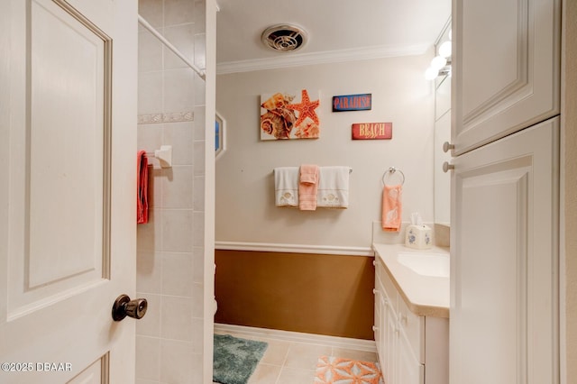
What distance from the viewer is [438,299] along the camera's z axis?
890mm

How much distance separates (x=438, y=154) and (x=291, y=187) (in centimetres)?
118

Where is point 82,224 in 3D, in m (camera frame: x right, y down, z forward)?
(-0.46, 0.07, 0.55)

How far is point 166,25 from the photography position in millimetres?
1470

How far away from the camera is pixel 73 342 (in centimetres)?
51

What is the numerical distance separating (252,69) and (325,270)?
1888 mm

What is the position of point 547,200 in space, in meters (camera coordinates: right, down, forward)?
(0.42, 0.01, 0.40)

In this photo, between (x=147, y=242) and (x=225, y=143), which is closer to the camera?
(x=147, y=242)

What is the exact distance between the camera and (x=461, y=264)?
0.71 m

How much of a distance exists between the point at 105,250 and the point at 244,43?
1.92 meters

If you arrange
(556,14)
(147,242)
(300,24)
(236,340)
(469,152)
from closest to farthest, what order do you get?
(556,14)
(469,152)
(147,242)
(300,24)
(236,340)

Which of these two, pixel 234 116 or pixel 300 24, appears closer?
pixel 300 24

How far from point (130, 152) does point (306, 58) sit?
6.17 feet

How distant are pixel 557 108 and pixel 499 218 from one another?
235 millimetres

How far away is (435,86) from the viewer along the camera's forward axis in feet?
6.44

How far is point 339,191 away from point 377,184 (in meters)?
0.32

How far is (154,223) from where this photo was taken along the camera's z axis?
145 centimetres

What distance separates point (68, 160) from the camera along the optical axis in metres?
0.51

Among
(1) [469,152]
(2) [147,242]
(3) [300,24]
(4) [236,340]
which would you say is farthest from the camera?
(4) [236,340]

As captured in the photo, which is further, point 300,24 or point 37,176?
point 300,24

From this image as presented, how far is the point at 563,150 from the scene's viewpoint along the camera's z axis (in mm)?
379

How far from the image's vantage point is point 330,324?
2.08 meters

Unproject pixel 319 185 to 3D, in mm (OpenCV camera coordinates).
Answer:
(261, -57, 2070)
